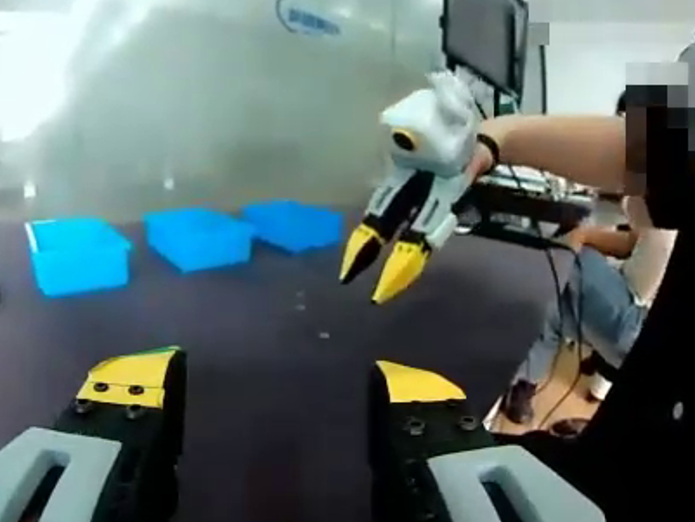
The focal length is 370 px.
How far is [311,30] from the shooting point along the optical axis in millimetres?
867

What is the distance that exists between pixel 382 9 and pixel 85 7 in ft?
3.18

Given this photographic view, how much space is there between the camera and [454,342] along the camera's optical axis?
0.36 metres

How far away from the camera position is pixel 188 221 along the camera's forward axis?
0.57 metres

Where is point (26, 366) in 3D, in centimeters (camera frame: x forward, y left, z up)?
(19.7, 23.9, -9.7)

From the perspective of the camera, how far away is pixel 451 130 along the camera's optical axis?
0.959 feet

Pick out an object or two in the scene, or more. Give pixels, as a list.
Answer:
- table (380,267)

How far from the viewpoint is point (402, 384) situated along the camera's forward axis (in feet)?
0.32

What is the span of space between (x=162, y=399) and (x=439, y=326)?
34.3 cm

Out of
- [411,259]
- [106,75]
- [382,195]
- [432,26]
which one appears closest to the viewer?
[411,259]

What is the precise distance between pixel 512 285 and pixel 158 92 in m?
0.75

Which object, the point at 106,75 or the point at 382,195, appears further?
the point at 106,75

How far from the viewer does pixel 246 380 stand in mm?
265

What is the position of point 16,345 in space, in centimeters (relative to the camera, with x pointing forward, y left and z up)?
(21.3, 27.2, -8.9)

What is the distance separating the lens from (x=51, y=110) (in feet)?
1.54

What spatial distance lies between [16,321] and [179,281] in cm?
21.1

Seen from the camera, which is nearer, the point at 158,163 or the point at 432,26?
the point at 158,163

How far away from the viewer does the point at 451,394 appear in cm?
9.5
